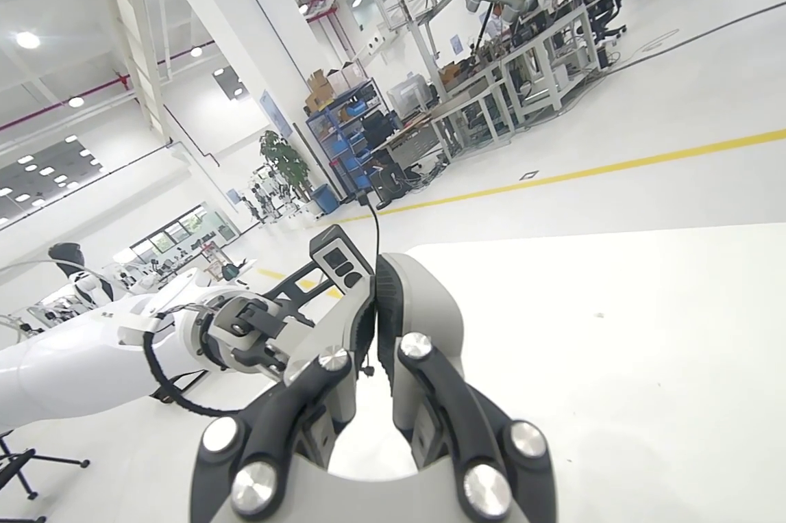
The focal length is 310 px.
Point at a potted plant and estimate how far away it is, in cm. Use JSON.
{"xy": [275, 149], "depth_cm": 522.3}
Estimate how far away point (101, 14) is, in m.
4.78
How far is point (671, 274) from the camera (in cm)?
36.5
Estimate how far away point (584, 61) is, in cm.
358.2
